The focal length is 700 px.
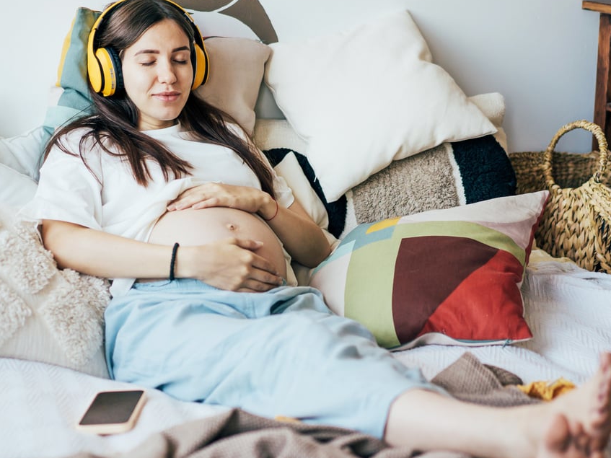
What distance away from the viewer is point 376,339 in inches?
53.6

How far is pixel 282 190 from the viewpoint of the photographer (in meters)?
1.70

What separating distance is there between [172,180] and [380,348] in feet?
1.95

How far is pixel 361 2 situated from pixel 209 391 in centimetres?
129

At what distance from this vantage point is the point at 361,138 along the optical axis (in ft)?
5.85

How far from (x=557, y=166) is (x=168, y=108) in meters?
1.29

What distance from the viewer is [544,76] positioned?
7.36 feet

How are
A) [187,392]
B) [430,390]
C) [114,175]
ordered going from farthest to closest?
1. [114,175]
2. [187,392]
3. [430,390]

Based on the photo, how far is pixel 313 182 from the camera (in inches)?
72.2

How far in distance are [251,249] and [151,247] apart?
0.65 feet

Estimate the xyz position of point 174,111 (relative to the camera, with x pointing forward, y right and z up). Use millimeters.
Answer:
(1556, -293, 262)

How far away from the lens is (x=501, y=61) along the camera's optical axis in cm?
219

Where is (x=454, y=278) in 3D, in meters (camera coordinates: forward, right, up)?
(1.38, 0.29, -0.10)

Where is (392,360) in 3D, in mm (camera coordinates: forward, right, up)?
(1099, 135, -204)

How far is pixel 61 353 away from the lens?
4.09 ft

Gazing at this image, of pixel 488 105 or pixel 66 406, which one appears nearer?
pixel 66 406

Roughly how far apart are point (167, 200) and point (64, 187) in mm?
208

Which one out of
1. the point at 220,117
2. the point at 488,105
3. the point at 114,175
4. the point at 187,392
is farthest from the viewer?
the point at 488,105

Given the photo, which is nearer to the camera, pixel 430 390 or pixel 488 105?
pixel 430 390

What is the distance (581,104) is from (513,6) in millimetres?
400

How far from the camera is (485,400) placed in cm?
105

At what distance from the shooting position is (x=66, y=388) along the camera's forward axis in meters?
1.16

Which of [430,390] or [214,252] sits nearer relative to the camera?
[430,390]
